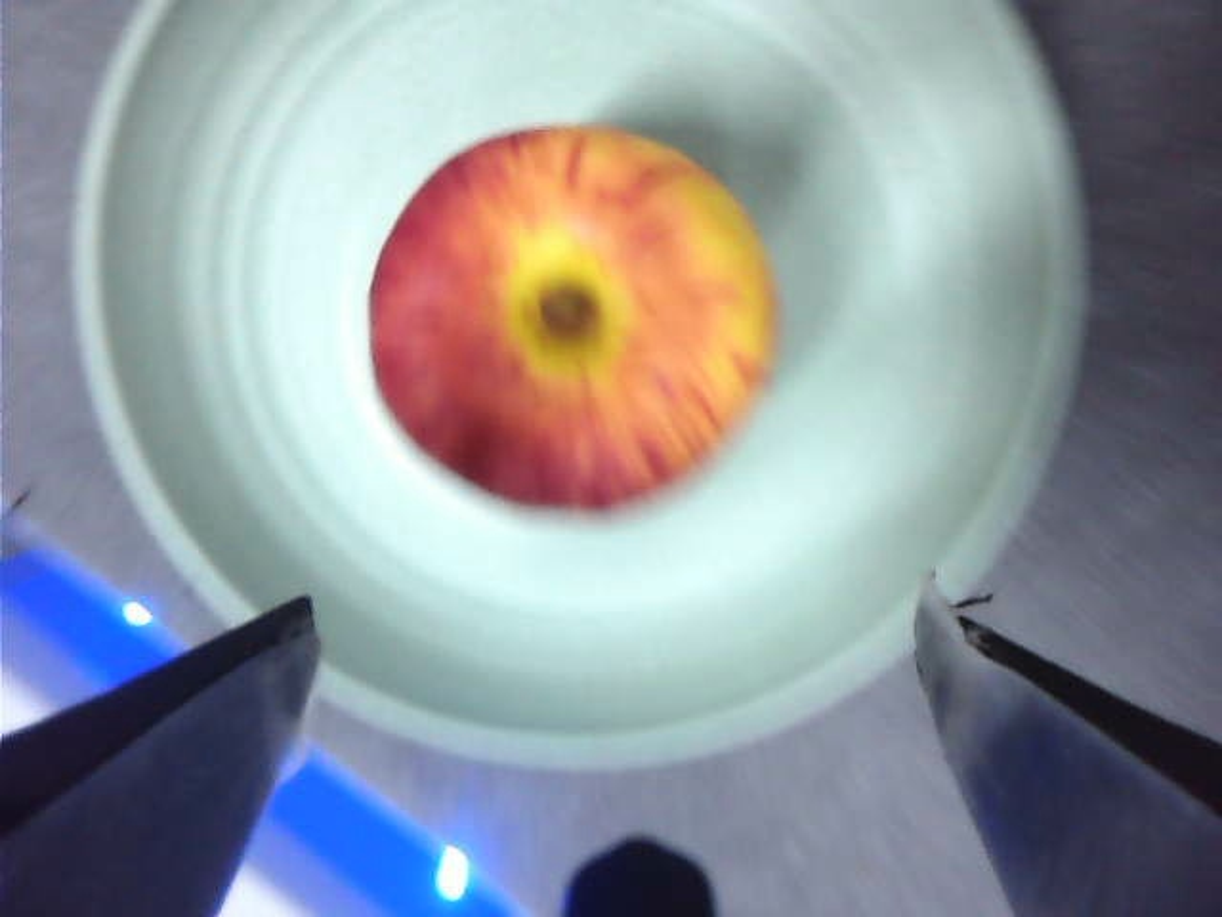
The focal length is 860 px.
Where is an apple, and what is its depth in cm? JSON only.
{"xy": [575, 297], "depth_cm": 13.3}
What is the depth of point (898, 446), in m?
0.198
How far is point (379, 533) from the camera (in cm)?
21.1
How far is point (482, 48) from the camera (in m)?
0.183
